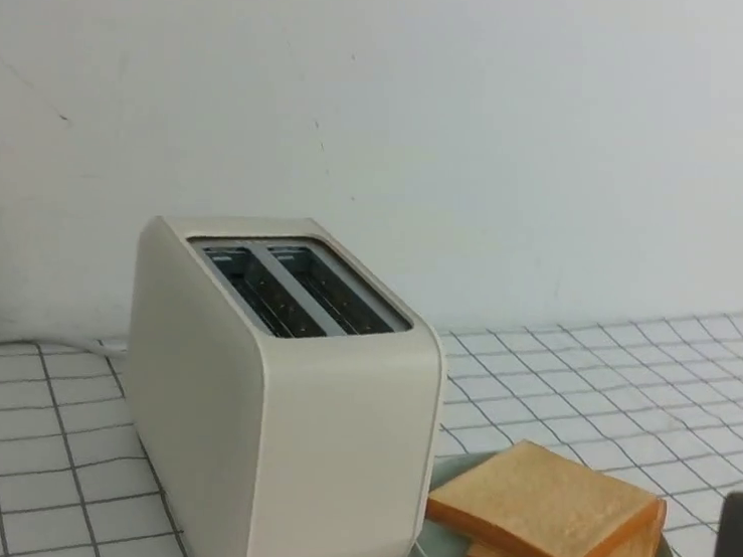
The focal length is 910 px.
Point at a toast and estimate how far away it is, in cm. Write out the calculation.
Pixel: (530, 504)
Edge pixels: (459, 476), (619, 543)
Size in the image = √((619 - 459)² + (543 - 476)²) = 173 px
Physical size ≈ 11.5 cm
Distance from the camera = focal length × physical size / size in the image = 910 × 11.5 / 173 = 60.5 cm
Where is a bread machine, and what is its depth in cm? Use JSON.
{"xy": [285, 366], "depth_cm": 45.5}
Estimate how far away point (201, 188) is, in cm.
76.2
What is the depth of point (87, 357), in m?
0.73
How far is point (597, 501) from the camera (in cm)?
60.0
